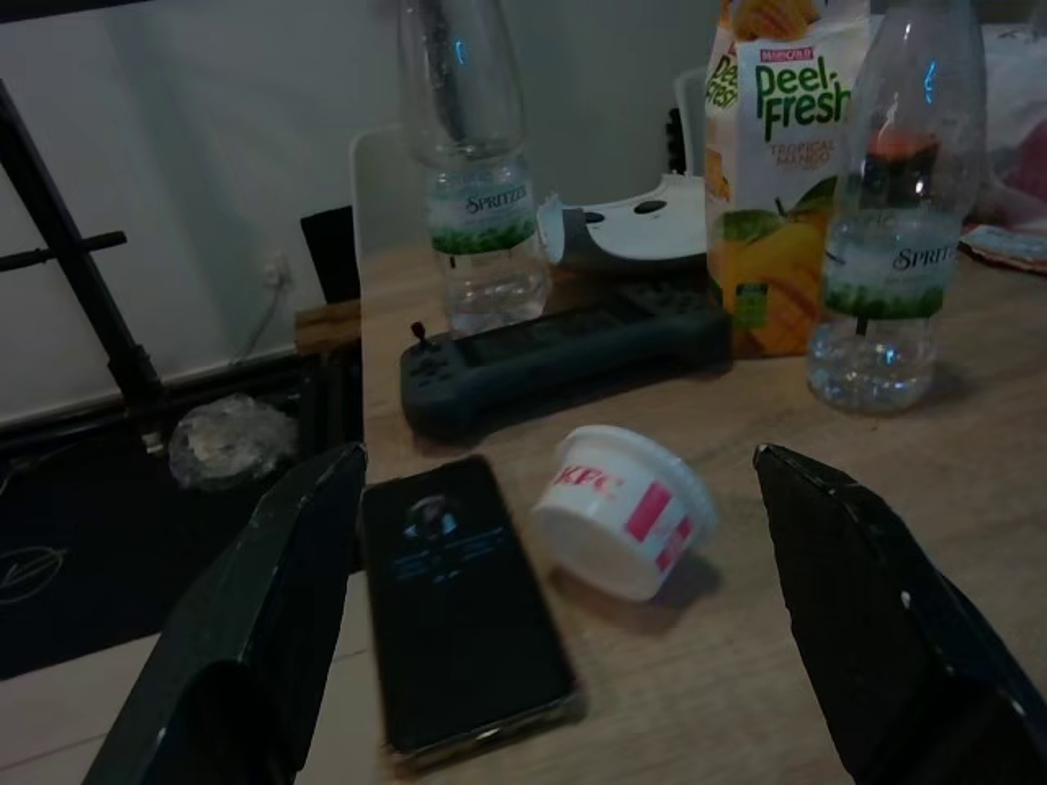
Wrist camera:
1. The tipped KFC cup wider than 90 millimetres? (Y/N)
N.
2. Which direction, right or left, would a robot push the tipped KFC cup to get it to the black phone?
Left.
